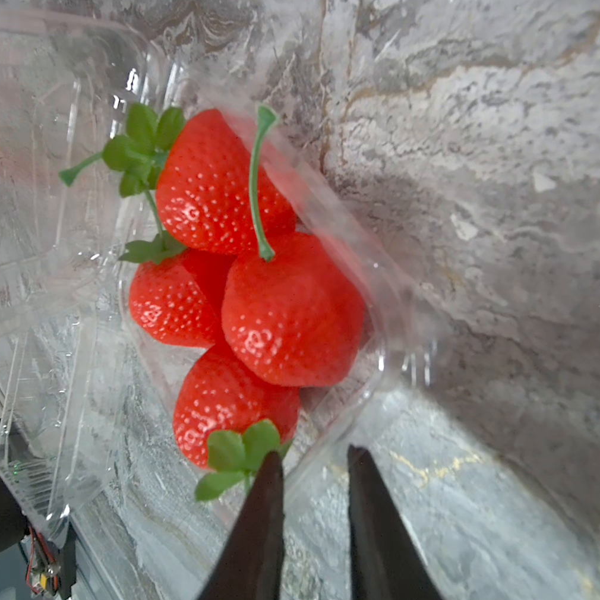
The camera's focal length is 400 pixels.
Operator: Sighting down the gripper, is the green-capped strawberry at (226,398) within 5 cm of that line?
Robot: yes
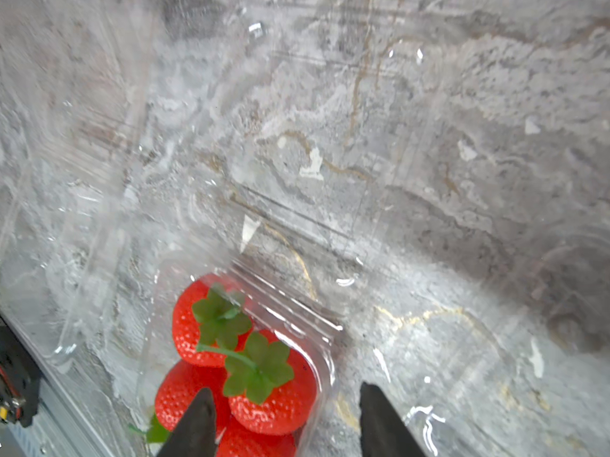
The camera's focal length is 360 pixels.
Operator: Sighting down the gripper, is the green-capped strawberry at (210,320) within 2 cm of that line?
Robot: no
